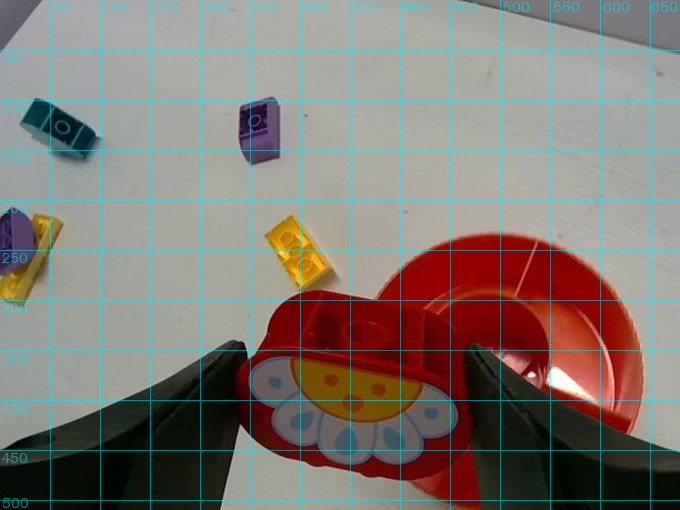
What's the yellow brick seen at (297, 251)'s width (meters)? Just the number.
0.033

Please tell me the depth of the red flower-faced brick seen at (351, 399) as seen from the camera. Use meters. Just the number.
0.125

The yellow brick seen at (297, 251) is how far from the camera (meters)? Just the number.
0.409

